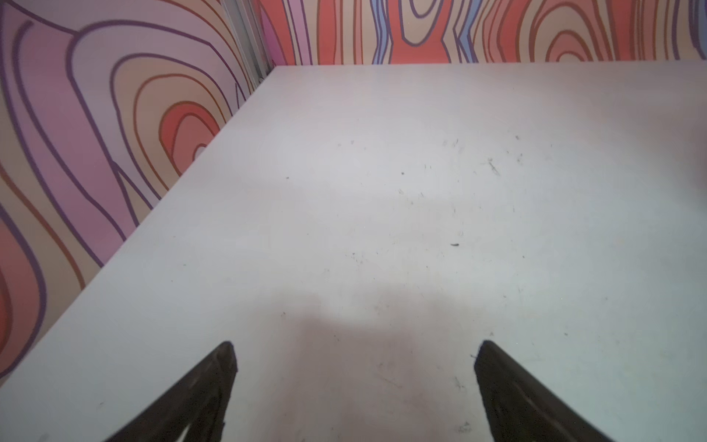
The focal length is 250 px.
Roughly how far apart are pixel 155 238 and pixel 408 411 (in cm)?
22.9

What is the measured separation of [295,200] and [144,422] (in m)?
0.173

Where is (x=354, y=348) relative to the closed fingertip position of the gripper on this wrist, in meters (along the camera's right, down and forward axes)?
(0.000, 0.021, 0.051)

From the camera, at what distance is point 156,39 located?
0.930 ft

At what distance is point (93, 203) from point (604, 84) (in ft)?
1.850

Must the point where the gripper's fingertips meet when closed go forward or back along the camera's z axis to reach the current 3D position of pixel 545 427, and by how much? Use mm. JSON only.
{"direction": "back", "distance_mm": 35}

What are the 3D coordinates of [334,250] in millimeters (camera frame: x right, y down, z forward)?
(-16, 24, 187)

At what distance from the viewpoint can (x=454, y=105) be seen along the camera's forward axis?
11.44 inches

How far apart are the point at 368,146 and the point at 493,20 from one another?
26.9cm

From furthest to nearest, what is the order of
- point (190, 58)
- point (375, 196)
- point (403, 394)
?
point (190, 58) > point (375, 196) > point (403, 394)

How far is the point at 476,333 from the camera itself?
144 mm

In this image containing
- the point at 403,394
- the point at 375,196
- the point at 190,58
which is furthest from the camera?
the point at 190,58

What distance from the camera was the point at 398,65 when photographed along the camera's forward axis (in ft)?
1.211

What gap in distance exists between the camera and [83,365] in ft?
0.511

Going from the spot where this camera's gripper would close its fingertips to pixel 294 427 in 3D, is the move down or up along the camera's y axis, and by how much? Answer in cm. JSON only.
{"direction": "down", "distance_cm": 5.0}

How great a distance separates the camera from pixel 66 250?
0.227 m

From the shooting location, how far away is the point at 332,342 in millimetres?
148

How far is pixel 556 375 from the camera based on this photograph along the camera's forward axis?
12.8cm

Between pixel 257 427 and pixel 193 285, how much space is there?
10.3 centimetres

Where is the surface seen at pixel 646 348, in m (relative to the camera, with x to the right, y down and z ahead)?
(0.154, 0.065, 0.131)

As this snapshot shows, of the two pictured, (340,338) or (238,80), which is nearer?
(340,338)

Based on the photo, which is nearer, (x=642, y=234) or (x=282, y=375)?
(x=282, y=375)

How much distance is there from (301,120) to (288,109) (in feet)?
0.111

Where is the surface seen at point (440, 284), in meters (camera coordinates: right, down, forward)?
(0.056, 0.041, 0.163)

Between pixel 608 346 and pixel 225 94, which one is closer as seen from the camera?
pixel 608 346

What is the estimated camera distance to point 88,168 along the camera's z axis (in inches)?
9.29

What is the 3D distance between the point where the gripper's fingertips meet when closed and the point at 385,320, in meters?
0.063
